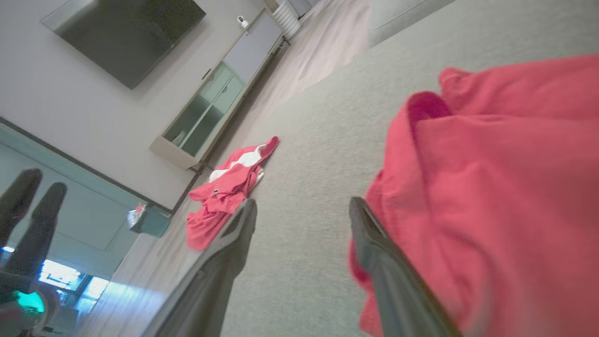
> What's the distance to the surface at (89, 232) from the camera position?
around 2.35 m
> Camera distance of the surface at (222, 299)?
around 0.07 m
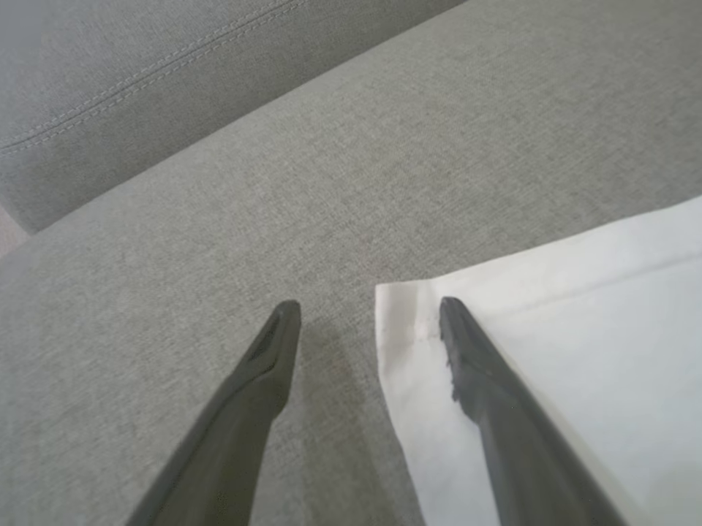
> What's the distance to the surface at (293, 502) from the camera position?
around 0.09 m
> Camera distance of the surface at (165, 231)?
around 0.14 m
